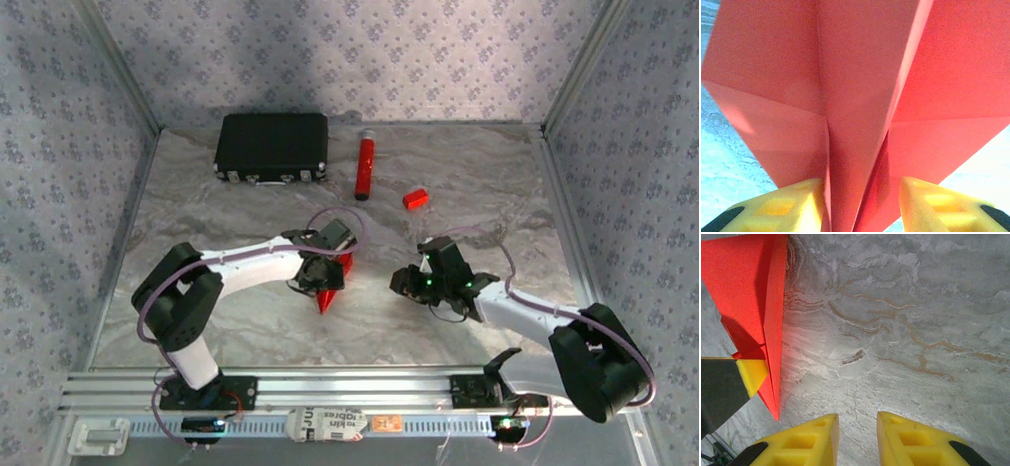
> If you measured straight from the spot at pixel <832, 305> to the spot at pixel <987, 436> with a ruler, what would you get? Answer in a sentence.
It's about 12.8 centimetres.
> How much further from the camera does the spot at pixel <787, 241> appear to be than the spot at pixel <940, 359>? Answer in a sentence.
The spot at pixel <787, 241> is farther by 7.3 centimetres.
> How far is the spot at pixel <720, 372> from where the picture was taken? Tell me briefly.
Depth: 14.5 centimetres.
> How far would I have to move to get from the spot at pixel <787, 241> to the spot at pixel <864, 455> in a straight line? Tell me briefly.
Just about 19.8 centimetres.
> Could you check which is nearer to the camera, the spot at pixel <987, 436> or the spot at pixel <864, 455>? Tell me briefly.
The spot at pixel <987, 436>, it seems.
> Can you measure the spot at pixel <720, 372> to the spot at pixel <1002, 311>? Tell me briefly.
~18.4 centimetres
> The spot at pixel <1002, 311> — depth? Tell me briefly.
8.2 centimetres.
